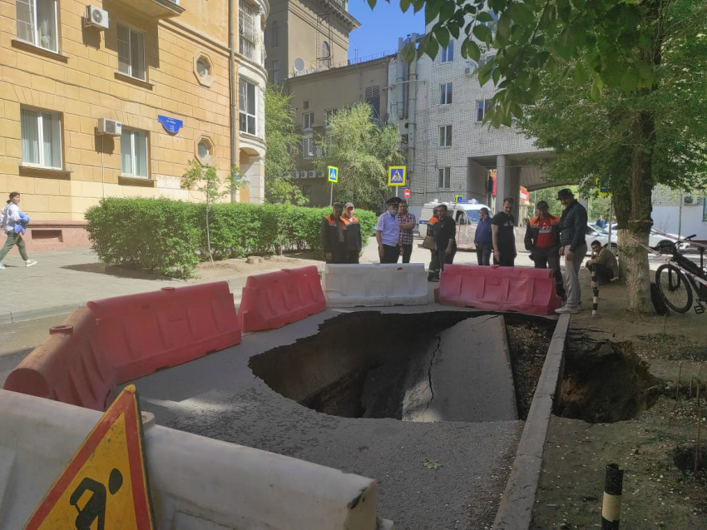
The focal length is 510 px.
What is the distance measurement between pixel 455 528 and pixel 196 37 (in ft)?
67.1

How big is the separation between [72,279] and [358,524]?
35.4 ft

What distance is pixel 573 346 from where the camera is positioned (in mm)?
6320

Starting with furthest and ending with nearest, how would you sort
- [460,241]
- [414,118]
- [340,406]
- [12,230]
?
[414,118], [460,241], [12,230], [340,406]

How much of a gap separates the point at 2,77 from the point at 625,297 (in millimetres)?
15370

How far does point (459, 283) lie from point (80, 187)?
1196 cm

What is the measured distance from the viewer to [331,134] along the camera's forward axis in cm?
3800

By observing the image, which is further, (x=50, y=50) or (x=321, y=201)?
(x=321, y=201)

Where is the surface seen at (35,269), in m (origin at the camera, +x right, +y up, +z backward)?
(-7.13, -0.09, -11.39)

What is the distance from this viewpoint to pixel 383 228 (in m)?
9.86

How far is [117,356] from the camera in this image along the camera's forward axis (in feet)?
14.8

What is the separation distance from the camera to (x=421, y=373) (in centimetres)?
650

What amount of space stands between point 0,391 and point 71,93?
50.1 feet

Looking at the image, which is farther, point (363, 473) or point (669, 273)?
point (669, 273)

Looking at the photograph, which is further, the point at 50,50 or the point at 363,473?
the point at 50,50

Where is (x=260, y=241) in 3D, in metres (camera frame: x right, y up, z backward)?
(-2.71, 0.68, -14.85)

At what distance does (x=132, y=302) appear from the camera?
479cm

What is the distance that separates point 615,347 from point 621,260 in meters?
6.45

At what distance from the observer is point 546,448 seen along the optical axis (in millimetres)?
3398

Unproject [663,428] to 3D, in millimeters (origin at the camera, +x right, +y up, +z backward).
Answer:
(2239, -1184, -3674)

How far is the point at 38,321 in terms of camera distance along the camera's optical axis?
752 centimetres

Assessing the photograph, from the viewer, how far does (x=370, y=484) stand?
1465mm

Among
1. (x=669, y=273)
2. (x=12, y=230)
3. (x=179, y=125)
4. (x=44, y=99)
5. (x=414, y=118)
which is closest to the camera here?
(x=669, y=273)
